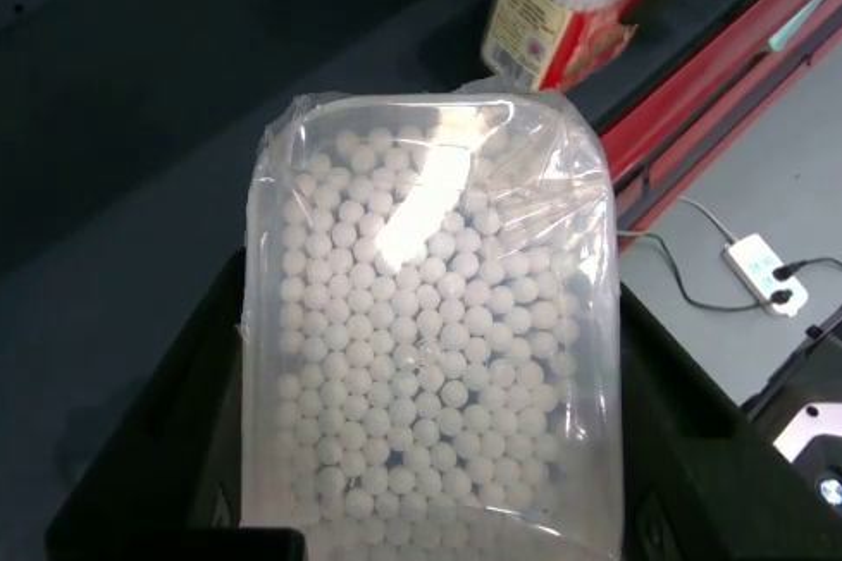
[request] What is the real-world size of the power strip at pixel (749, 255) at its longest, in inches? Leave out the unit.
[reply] 7.4
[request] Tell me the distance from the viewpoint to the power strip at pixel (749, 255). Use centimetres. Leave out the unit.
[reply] 124.3
